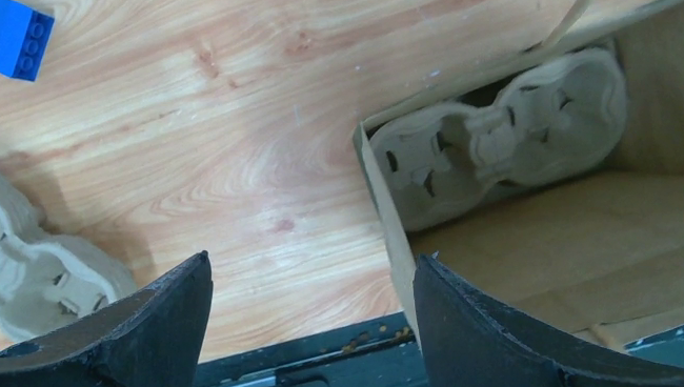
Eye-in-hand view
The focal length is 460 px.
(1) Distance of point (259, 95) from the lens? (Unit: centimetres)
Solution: 42.7 centimetres
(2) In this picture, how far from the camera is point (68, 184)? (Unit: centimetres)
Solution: 43.8 centimetres
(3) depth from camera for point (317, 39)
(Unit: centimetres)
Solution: 42.0 centimetres
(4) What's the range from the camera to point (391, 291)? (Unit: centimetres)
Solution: 44.9 centimetres
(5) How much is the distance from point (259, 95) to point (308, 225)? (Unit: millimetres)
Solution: 132 millimetres
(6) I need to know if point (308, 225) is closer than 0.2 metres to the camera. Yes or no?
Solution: no
